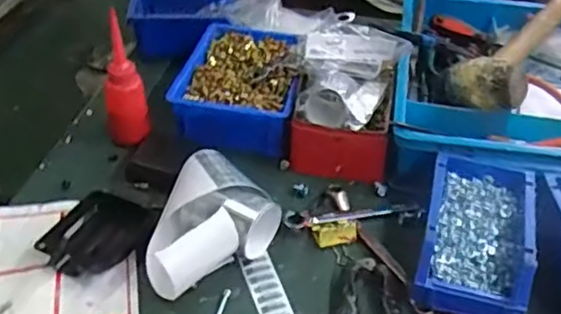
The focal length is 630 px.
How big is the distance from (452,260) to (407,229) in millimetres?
93

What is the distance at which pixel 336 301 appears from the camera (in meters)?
0.596

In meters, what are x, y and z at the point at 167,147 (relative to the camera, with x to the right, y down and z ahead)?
(-0.141, -0.012, 0.789)

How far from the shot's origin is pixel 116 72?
73.8 cm

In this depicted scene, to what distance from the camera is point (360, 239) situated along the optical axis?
663 mm

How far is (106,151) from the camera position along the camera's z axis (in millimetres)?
778

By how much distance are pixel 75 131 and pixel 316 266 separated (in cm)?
36.8

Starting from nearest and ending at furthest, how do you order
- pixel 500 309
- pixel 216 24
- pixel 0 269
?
1. pixel 500 309
2. pixel 0 269
3. pixel 216 24

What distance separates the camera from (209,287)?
61.1 cm

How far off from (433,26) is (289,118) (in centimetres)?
31.8

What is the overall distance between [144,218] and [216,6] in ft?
1.434

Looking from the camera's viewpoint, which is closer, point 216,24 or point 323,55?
point 323,55

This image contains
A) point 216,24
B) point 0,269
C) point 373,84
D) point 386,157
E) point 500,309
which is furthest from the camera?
point 216,24

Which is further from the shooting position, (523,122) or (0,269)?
(523,122)

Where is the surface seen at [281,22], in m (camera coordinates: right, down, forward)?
(0.001, -0.197, 0.909)

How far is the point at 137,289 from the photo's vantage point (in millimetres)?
610

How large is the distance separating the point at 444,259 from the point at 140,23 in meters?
0.541

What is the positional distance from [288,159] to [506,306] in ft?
0.996

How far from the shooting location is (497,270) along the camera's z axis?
60.0 centimetres

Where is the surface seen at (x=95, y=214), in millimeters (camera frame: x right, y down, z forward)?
(-195, 61, 674)

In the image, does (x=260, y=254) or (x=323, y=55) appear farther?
(x=323, y=55)

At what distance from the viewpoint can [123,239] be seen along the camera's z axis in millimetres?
648

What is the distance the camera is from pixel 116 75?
739 mm
